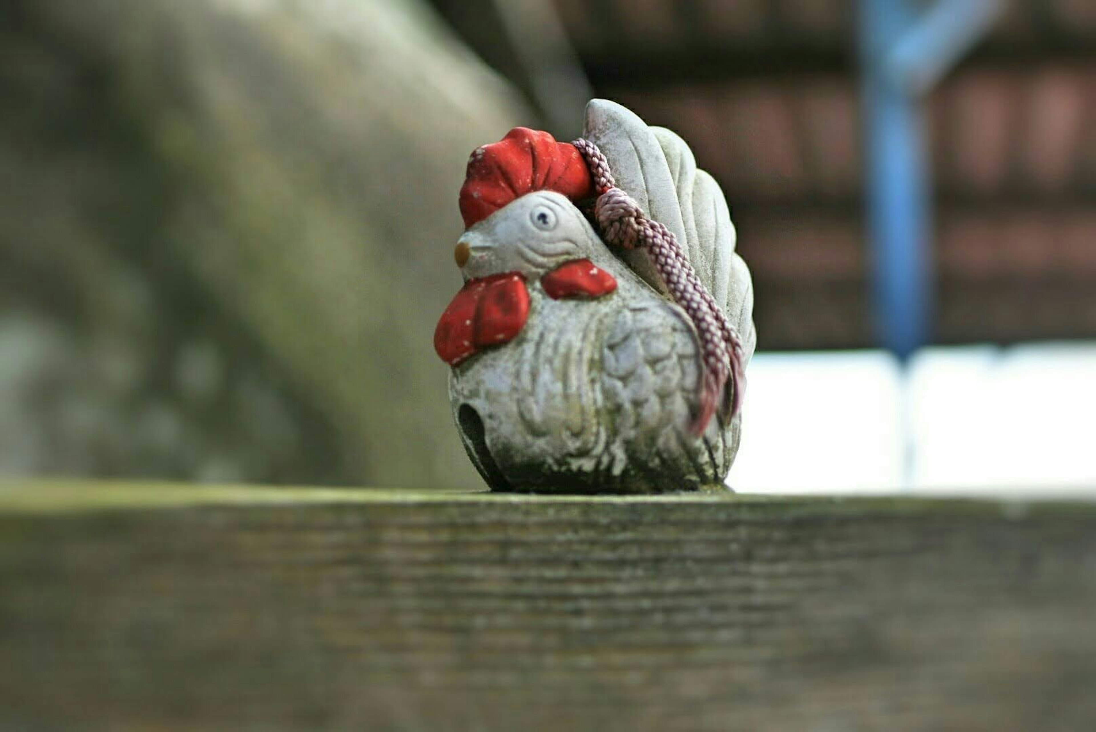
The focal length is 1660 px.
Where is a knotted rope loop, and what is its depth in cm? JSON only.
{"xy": [675, 281], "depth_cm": 23.1}
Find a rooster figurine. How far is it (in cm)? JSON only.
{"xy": [598, 313], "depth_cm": 22.7}
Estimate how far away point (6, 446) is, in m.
0.298
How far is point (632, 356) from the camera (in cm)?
22.2
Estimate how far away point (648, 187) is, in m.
0.242
